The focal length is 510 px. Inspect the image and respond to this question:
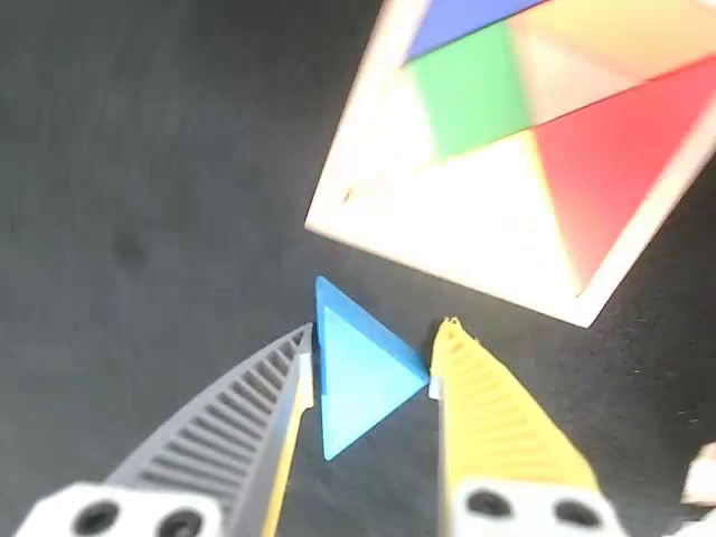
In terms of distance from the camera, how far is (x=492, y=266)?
200mm

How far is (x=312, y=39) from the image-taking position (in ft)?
0.569

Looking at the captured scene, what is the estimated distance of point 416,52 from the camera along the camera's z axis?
0.562ft

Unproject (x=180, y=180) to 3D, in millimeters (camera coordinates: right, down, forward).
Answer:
(-64, -31, 197)

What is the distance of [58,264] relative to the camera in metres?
0.214

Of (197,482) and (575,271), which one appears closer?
(197,482)

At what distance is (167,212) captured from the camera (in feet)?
0.665

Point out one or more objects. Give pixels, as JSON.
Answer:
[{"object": "blue triangle", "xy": [361, 387]}]

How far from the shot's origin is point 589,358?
0.709 ft

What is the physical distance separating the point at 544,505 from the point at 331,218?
0.140 metres

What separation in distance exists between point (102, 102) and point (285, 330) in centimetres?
11.4

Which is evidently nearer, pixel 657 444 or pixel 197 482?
pixel 197 482

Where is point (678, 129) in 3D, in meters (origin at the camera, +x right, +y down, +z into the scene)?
(0.114, -0.046, 0.175)

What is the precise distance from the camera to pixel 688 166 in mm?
180

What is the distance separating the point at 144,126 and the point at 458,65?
0.376 ft

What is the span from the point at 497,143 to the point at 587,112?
3.1 centimetres

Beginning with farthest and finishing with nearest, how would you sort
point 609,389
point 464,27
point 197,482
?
point 609,389 → point 464,27 → point 197,482

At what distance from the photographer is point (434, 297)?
210 millimetres
